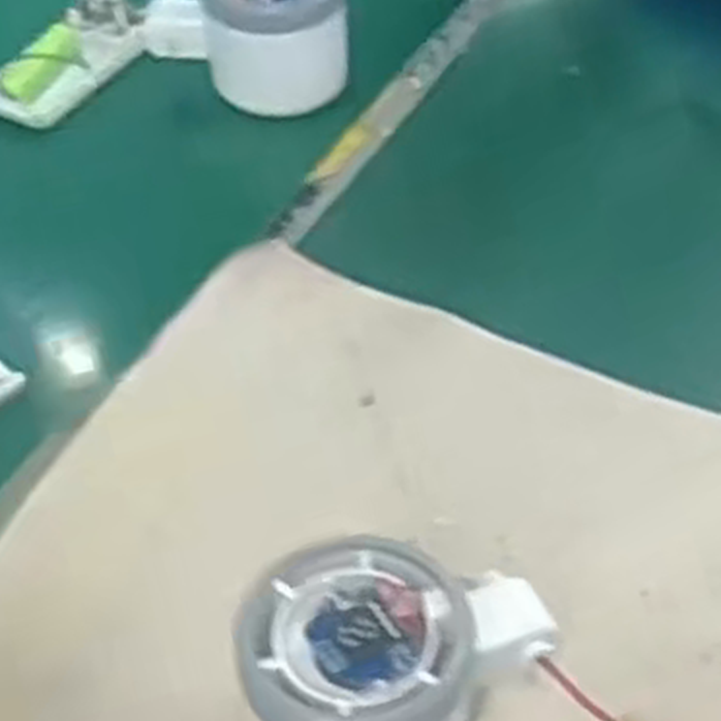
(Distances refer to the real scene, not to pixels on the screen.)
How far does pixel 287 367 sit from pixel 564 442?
0.098 metres

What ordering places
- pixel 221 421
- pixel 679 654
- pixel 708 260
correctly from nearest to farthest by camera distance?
1. pixel 679 654
2. pixel 221 421
3. pixel 708 260

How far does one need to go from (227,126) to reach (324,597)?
0.350 m

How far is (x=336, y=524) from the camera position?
40.2cm

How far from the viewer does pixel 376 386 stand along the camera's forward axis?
441mm

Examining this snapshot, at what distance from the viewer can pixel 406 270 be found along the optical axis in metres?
0.551

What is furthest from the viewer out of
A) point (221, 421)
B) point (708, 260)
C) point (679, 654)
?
point (708, 260)

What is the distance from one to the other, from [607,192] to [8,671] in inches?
12.79

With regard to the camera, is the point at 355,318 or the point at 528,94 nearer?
the point at 355,318

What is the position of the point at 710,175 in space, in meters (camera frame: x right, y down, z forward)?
(0.153, -0.081, 0.559)

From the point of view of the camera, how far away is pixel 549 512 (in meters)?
0.402

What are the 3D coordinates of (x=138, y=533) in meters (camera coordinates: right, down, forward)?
(-0.068, 0.053, 0.398)

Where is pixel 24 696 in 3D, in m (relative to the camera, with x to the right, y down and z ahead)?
(-0.094, 0.095, 0.363)

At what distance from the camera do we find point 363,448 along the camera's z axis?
423 millimetres

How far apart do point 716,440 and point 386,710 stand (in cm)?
17.3

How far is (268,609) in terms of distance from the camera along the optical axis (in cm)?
31.8

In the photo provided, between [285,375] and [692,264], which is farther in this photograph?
[692,264]

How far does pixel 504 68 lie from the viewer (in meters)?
0.581

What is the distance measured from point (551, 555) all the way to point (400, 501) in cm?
5.2

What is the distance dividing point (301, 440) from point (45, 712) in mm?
118

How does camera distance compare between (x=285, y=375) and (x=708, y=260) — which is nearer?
(x=285, y=375)

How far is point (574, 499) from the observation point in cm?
40.5

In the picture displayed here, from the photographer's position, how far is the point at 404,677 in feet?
0.999
